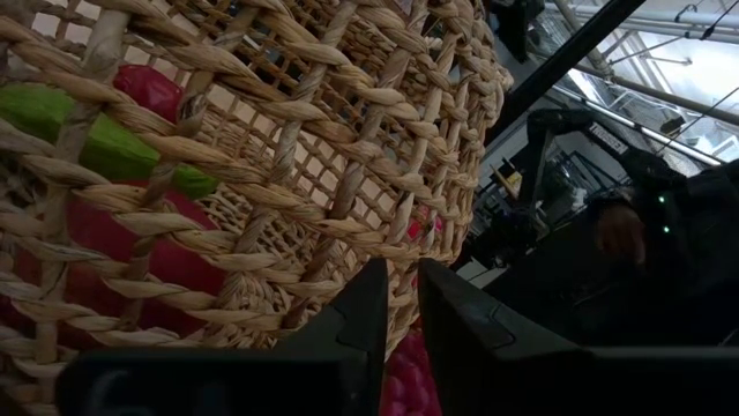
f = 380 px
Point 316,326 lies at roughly 0.06 meters from the camera.
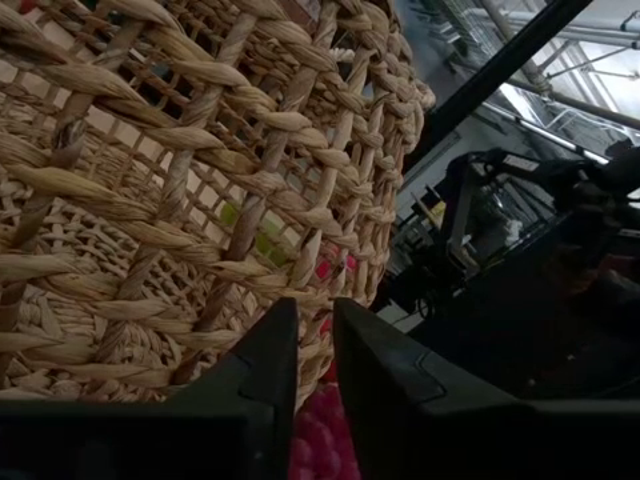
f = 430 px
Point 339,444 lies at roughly 0.31 meters from the camera.
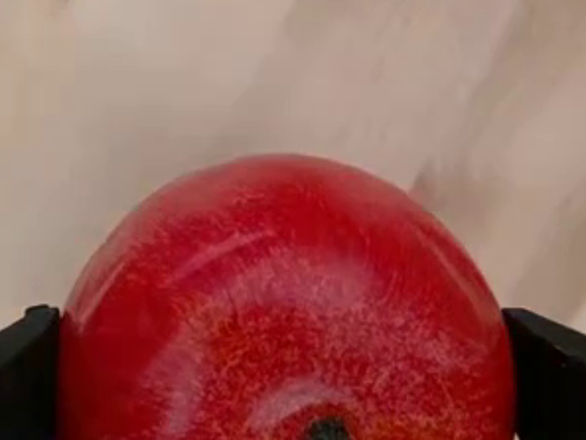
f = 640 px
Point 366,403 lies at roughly 0.08 meters from the camera.
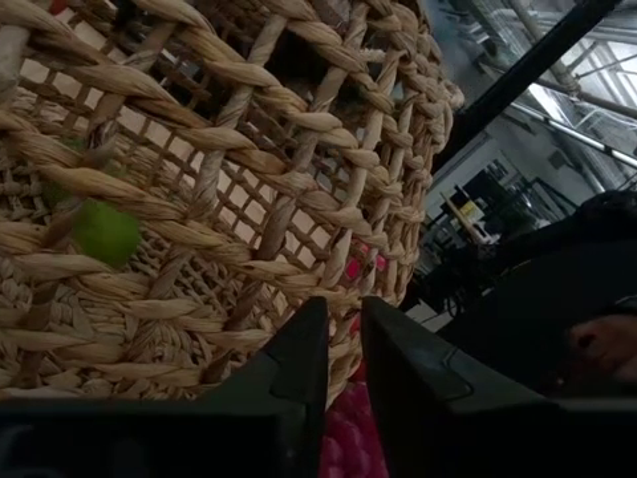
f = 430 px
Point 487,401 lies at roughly 0.06 meters from the camera.
